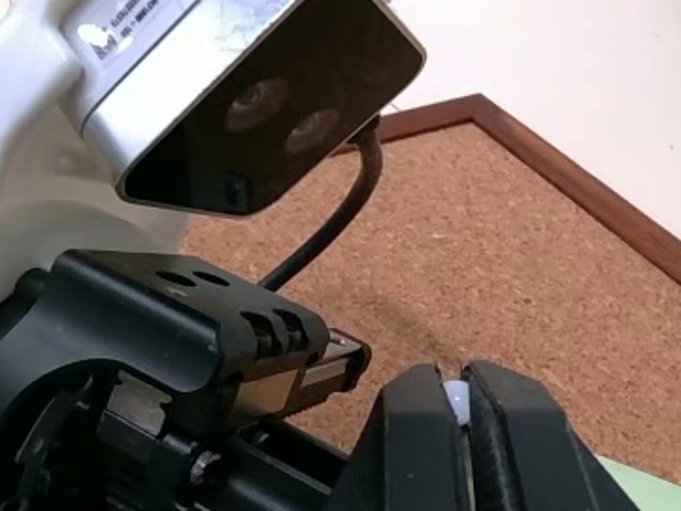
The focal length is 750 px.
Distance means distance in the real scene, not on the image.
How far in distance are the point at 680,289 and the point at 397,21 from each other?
195mm

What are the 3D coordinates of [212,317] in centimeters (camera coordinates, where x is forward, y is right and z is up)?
(9.6, -1.6, -0.8)

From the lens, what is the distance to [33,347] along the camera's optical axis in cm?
9.8

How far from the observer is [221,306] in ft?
0.34

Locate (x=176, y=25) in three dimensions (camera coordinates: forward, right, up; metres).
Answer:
(0.091, -0.019, 0.027)

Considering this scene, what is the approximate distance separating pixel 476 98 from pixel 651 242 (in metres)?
0.12

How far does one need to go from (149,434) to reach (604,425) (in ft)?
0.49

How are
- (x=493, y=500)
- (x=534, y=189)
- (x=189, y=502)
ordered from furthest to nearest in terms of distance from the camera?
(x=534, y=189) > (x=189, y=502) > (x=493, y=500)

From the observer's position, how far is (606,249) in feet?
0.89

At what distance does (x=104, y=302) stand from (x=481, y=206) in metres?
0.21

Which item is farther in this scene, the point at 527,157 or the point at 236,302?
the point at 527,157

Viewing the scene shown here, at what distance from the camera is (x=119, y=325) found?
98mm

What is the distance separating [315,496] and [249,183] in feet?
0.15

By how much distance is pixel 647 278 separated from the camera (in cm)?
26.0

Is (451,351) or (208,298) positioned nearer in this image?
(208,298)

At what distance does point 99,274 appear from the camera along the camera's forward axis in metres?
0.10

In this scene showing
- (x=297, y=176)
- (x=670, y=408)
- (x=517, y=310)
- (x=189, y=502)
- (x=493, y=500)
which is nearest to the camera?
(x=493, y=500)

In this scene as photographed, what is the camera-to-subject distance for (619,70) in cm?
41.4

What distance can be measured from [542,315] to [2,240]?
181 millimetres

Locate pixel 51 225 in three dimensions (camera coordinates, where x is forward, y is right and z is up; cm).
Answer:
(10.8, -4.1, 0.4)

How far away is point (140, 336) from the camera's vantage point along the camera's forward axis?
9.7 centimetres

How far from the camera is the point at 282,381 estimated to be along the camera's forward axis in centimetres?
11.3

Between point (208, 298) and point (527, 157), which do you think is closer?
point (208, 298)
